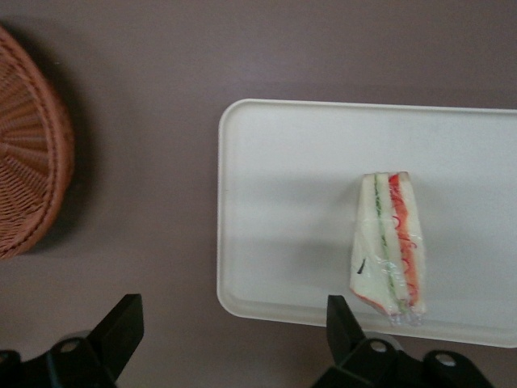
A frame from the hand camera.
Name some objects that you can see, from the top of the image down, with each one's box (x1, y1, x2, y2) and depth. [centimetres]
brown wicker basket: [0, 27, 74, 259], 37.2 cm
white plastic tray: [217, 99, 517, 348], 35.5 cm
wrapped sandwich: [351, 172, 426, 324], 29.3 cm

